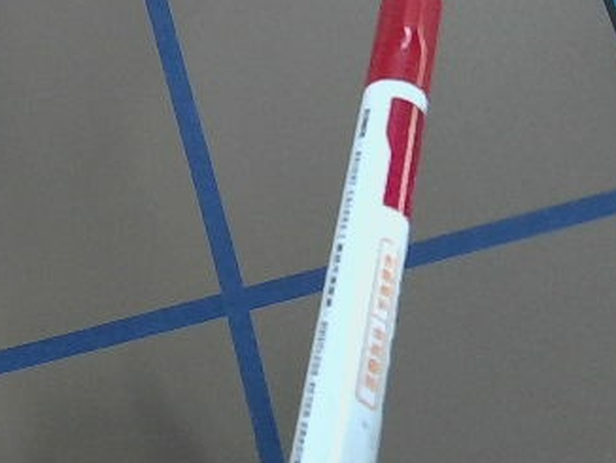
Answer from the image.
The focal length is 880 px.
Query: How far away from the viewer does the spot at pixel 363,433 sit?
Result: About 16.8 cm from the camera.
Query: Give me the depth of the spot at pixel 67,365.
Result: Roughly 38.6 cm.
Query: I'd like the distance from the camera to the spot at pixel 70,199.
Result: 39.1 cm, roughly.
